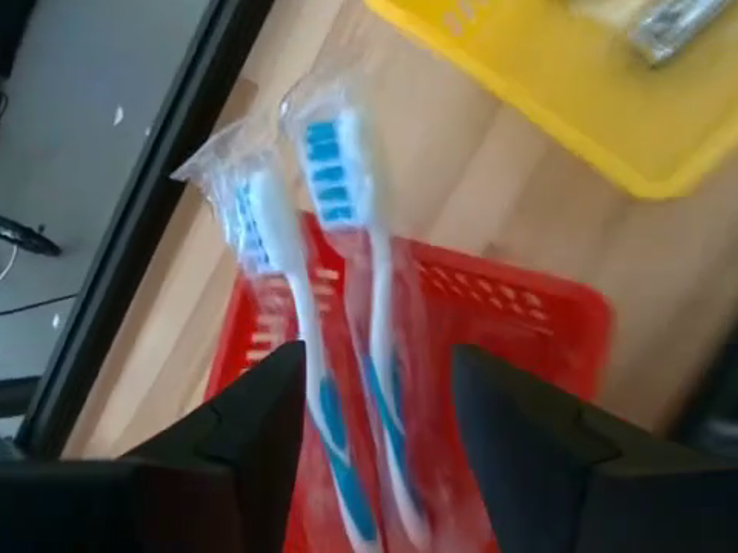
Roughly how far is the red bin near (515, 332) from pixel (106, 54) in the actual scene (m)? 1.792 metres.
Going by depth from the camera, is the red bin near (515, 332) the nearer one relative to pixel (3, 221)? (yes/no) Yes.
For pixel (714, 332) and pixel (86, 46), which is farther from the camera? Pixel (86, 46).
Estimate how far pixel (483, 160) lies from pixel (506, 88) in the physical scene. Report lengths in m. 0.061 metres.
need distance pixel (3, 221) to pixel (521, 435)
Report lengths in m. 1.813 metres.
